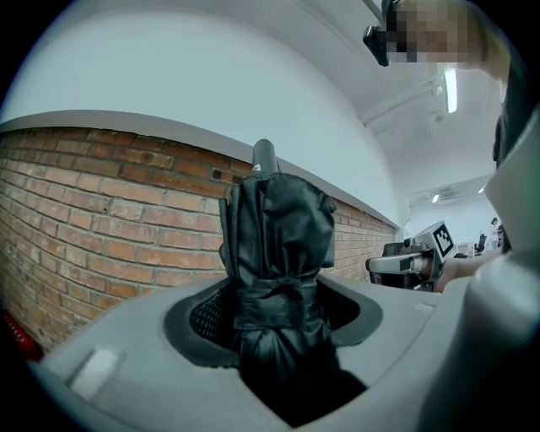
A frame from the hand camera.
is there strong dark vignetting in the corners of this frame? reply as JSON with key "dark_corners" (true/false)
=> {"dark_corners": true}
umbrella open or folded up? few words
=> folded up
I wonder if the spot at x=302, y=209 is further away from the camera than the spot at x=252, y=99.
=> No
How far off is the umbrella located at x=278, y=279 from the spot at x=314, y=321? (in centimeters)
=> 4.7 centimetres
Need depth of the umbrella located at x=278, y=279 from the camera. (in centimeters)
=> 8.1 centimetres
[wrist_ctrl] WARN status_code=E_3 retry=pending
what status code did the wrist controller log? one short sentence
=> The wrist controller logged status code E_3.
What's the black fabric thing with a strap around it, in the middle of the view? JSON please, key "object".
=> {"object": "umbrella"}
